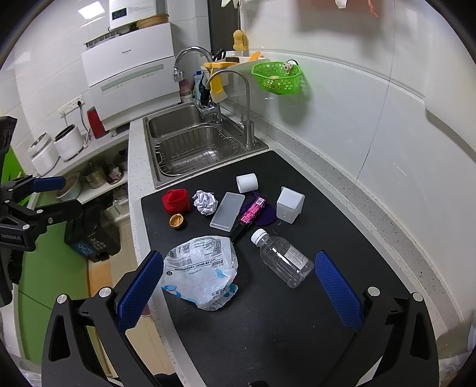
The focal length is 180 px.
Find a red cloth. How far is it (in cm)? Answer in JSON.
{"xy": [175, 201], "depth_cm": 39.2}
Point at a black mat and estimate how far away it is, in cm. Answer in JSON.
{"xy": [327, 214], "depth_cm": 41.2}
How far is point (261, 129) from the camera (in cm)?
69.5
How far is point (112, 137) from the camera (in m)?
0.947
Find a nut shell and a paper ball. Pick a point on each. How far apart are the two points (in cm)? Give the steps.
Nut shell: at (177, 222), depth ≈ 40.9 cm
Paper ball: at (204, 202), depth ≈ 40.2 cm
Difference across the image ≈ 8.2 cm
Depth difference = 40.9 − 40.2 = 0.7 cm
Distance = √(difference across the image² + depth difference²) = √(8.2² + 0.7²) = 8.2 cm
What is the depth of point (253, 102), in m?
0.678
